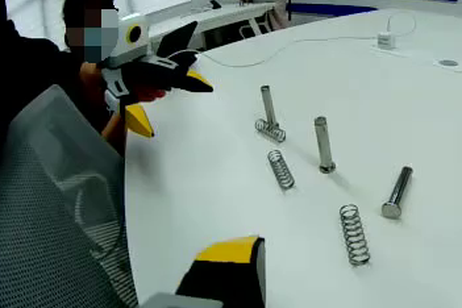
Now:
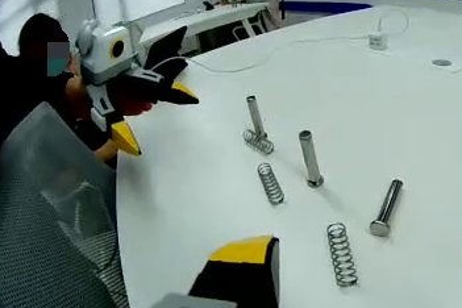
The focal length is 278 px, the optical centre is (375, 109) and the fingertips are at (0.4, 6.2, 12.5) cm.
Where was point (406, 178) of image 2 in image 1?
[415, 166]
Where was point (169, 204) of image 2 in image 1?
[177, 189]
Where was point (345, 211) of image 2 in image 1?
[356, 195]
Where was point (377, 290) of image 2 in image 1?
[387, 270]
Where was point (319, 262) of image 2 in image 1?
[331, 242]
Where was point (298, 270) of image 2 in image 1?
[308, 251]
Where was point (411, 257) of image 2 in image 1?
[421, 239]
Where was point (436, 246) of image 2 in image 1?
[446, 230]
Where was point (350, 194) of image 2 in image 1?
[361, 179]
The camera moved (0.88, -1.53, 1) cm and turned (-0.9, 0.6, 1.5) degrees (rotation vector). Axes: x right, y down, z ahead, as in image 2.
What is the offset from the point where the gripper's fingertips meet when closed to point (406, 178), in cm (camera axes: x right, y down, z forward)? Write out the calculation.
Match in image 1: (415, 166)
Lens distortion: small
With the camera's turn undone = (415, 166) rotated by (0.9, -0.6, -1.5) degrees = (413, 160)
Parallax in y = 160 - 178 = -18 px
Pixels from centre = 160 - 109 = 51 px
Depth = (focal length * move down - pixels from centre * move ahead) / parallax = (278 * (-1.53) - 51 * 1) / (-18) = (-425.34 - 51) / (-18) = -476.34 / (-18) = 26.5 cm
Right of the camera: about 3.0 cm
Down from the camera: about 6.7 cm
Offset = (right, down, depth) - fingertips = (3.0, 6.7, 26.5) - (0.4, 6.2, 12.5) = (2.6, 0.5, 14.0) cm
Between the fingers? no
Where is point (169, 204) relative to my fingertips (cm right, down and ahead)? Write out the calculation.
Match in image 1: (177, 189)
Lens distortion: too large to triangulate
Estimated depth: about 22.4 cm
Right of the camera: about -22.1 cm
Down from the camera: about 10.2 cm
Offset = (right, down, depth) - fingertips = (-22.1, 10.2, 22.4) - (0.4, 6.2, 12.5) = (-22.5, 4.0, 9.9) cm
Between the fingers? no
